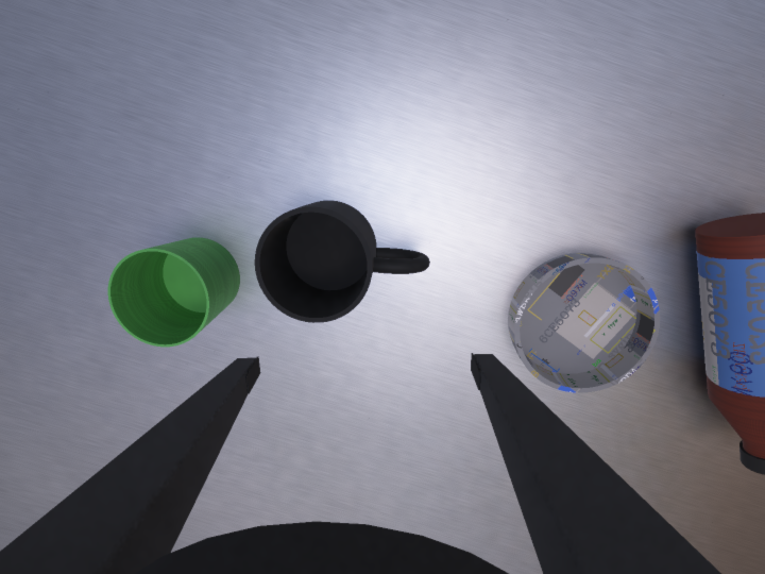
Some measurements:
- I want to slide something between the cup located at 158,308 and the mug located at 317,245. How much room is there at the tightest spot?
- About 0.04 metres
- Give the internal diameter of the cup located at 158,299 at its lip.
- About 0.06 metres
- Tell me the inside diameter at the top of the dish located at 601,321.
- About 0.10 metres
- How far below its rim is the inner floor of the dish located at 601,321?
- About 0.02 metres
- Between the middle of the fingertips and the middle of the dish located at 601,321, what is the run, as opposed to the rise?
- About 0.16 metres
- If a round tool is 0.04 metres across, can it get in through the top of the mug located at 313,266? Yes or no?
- Yes
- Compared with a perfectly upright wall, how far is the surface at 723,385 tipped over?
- About 13°
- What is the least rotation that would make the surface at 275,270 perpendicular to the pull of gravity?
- About 90°
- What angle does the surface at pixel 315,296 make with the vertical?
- About 1°
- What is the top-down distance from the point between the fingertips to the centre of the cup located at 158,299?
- About 0.14 metres
